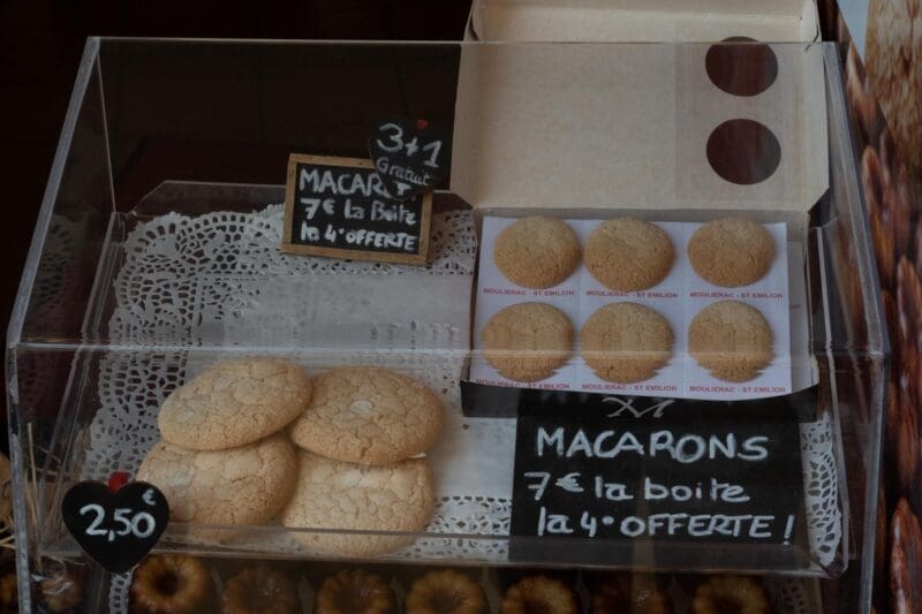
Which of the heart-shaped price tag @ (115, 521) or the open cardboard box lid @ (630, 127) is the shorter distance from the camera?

heart-shaped price tag

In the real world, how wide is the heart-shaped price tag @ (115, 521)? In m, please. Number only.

0.056

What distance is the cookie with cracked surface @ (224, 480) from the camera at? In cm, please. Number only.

86.9

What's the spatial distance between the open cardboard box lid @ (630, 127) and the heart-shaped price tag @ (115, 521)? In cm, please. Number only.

39.3

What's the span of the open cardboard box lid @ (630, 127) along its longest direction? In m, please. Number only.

0.230

